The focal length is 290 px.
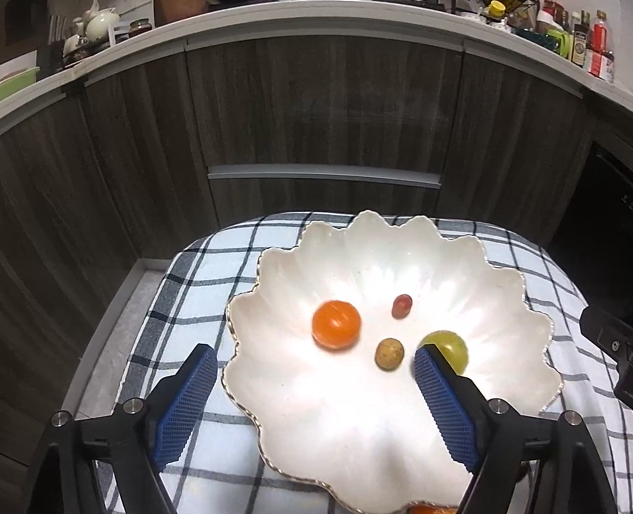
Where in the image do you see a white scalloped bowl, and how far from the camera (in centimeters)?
(356, 430), 20.1 centimeters

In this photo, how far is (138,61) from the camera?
471 millimetres

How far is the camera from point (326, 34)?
447 millimetres

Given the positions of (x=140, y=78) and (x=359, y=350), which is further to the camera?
(x=140, y=78)

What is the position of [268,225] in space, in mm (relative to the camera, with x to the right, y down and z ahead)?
(-68, -45, 404)

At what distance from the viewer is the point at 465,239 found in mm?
286

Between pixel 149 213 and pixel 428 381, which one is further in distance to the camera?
pixel 149 213

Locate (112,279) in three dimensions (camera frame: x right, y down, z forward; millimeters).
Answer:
(-689, 67, 799)

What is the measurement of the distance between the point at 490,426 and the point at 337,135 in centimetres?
63.0

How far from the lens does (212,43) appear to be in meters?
0.461

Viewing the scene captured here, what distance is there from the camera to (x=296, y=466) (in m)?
0.143

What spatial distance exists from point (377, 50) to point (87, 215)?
865 mm

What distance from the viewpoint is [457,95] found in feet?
1.628

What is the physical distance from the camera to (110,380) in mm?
674

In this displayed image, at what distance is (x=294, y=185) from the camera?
0.699m

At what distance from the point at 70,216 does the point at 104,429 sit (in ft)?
2.726

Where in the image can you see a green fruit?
(448, 348)

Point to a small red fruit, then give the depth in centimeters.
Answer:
(402, 305), 27.8 centimeters

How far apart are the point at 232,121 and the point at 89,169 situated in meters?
0.474

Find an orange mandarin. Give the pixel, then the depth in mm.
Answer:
(336, 324), 243 mm
